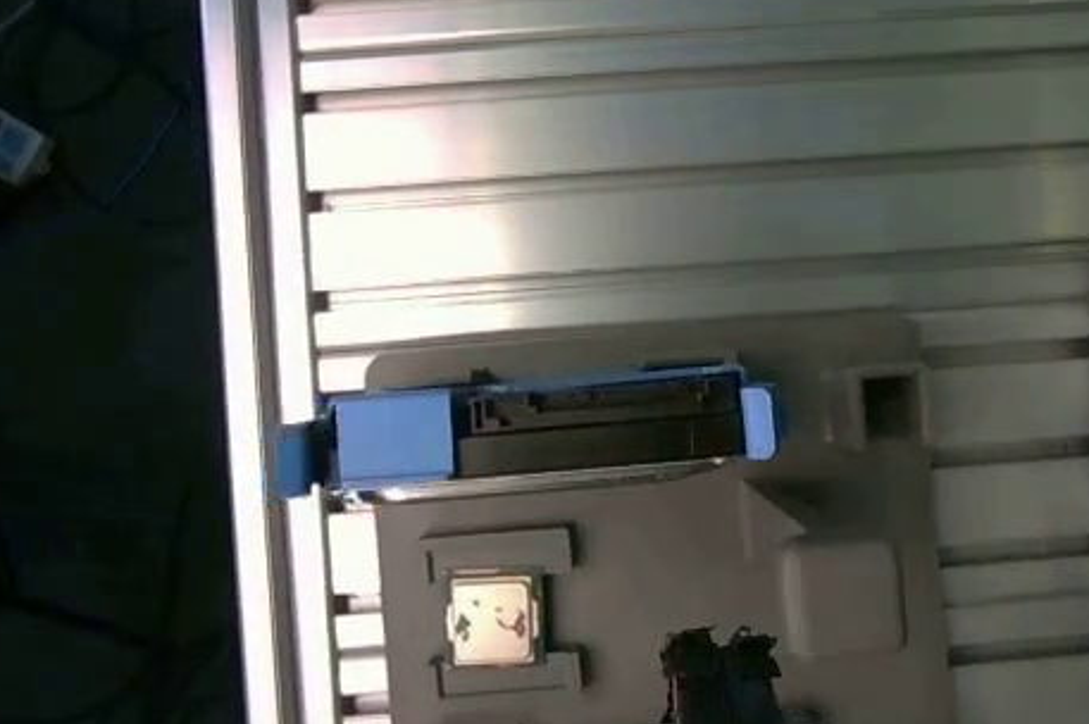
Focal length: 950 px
Depth-wise, of the small square processor chip located at (494, 622) and the grey moulded holder located at (839, 546), the nearer is the grey moulded holder.
The breadth of the small square processor chip located at (494, 622) is about three centimetres.
Measured point to point, the ribbed metal worktop located at (720, 44) and the disk located at (532, 432) are twenty-two centimetres apart.
The distance of the grey moulded holder located at (839, 546) from the small square processor chip located at (494, 622) is about seventeen centimetres.
Comparing how far the ribbed metal worktop located at (720, 44) and the disk located at (532, 432) are from the camera, the farther is the ribbed metal worktop.
